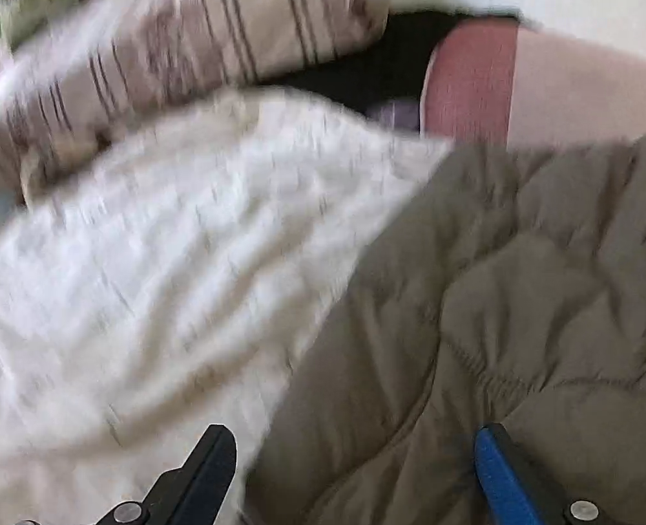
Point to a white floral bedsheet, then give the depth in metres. (114, 306), 0.263 m
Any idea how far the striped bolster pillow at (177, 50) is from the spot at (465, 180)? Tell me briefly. Estimated: 0.402 m.
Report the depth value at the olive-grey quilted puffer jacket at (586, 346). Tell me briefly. Roughly 0.118 m from the viewpoint.
